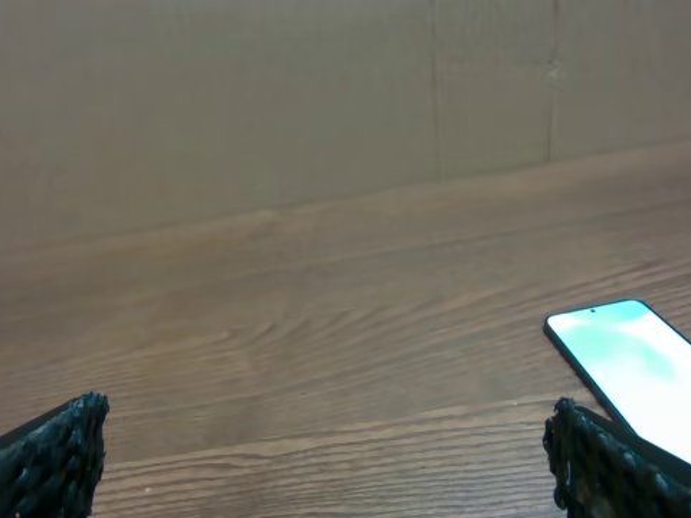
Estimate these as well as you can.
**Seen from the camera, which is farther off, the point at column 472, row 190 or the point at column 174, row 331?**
point at column 472, row 190

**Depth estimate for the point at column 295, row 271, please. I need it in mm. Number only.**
469

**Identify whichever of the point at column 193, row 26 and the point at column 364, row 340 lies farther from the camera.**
point at column 193, row 26

